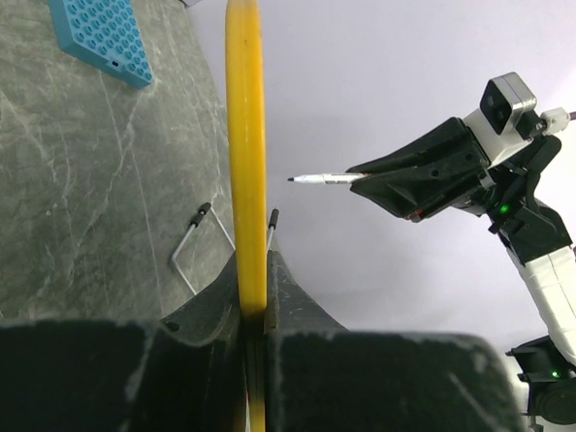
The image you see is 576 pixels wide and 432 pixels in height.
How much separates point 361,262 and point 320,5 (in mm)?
538

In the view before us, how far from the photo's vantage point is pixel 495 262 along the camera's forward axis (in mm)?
793

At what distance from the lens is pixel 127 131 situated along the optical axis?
43.1 cm

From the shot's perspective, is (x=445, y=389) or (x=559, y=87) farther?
(x=559, y=87)

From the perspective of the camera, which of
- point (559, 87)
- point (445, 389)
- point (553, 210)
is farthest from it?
point (559, 87)

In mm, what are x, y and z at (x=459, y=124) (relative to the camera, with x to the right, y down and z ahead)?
(165, -88, 368)

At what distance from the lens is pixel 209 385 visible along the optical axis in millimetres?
53

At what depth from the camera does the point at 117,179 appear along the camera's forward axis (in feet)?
1.28

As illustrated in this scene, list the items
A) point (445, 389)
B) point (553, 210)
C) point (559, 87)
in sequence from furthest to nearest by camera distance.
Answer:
1. point (559, 87)
2. point (553, 210)
3. point (445, 389)

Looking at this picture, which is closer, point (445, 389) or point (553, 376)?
point (445, 389)

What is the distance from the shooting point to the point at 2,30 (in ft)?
1.01

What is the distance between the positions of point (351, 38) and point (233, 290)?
762 millimetres

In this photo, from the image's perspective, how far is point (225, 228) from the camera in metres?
0.60

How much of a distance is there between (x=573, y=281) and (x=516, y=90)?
261 mm

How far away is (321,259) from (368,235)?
11.8 centimetres

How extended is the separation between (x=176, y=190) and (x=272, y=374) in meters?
0.49

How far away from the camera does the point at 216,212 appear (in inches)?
23.11

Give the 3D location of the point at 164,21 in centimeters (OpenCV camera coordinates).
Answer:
(-21.1, -33.2, 63.5)

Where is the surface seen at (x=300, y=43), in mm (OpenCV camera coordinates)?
(24, -352, 767)

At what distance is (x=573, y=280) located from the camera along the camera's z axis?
45.4 centimetres

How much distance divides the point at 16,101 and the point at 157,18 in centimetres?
38.9

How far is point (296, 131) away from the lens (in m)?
0.81

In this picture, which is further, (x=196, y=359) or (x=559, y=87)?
(x=559, y=87)
